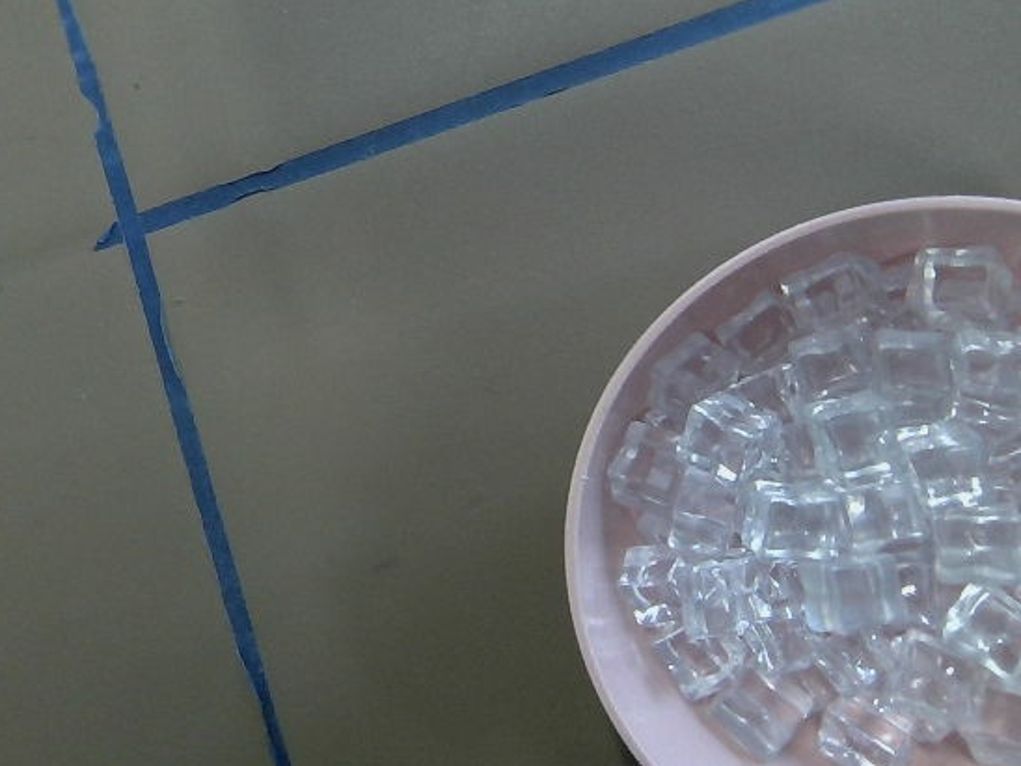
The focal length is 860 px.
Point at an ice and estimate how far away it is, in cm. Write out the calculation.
Location: (960, 286)
Edges: (960, 248), (960, 325)
Size in pixels = 325 - 248 = 77 px
Physical size ≈ 2.5 cm
Distance from the camera = focal length · physical size / size in pixels = 860 · 2.5 / 77 = 27.9 cm
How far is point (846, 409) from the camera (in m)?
0.279
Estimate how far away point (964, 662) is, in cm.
27.6
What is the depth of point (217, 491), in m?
0.380
